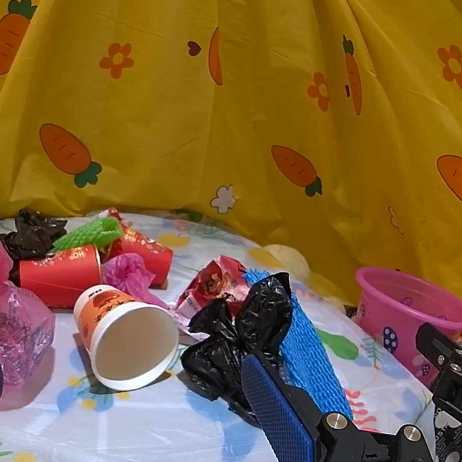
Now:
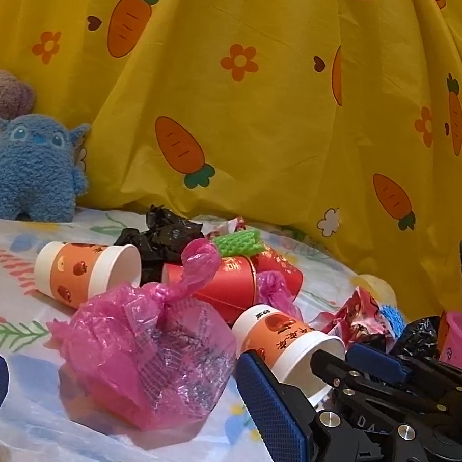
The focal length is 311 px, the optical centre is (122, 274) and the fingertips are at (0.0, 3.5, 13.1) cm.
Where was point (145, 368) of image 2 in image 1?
out of view
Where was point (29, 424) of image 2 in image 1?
out of view
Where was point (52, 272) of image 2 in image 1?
out of view
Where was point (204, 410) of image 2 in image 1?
[20, 379]
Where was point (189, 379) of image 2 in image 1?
[9, 353]
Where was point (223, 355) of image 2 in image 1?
[39, 331]
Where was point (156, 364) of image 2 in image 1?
out of view
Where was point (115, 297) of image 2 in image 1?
out of view
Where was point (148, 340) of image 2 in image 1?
out of view
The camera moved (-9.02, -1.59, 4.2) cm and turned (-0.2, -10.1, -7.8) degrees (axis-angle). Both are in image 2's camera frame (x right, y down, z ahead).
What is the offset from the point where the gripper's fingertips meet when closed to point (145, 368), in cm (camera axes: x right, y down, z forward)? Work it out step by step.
Same point in image 1: out of view, so can't triangulate
Depth by eye: about 14.9 cm
Right of the camera: about 1.2 cm
Down from the camera: about 4.7 cm
Offset = (right, down, depth) - fingertips = (1.2, 4.7, 14.9) - (0.0, 3.5, 13.1) = (1.2, 1.2, 1.8) cm
Would the fingertips close on that exact spot? maybe
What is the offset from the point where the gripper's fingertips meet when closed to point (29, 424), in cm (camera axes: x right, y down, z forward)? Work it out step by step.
Same point in image 1: out of view, so can't triangulate
Depth by eye: about 15.3 cm
Right of the camera: about -5.2 cm
Down from the camera: about 8.3 cm
Offset = (right, down, depth) - fingertips = (-5.2, 8.3, 15.3) - (0.0, 3.5, 13.1) = (-5.2, 4.8, 2.2) cm
Would the fingertips close on that exact spot? no
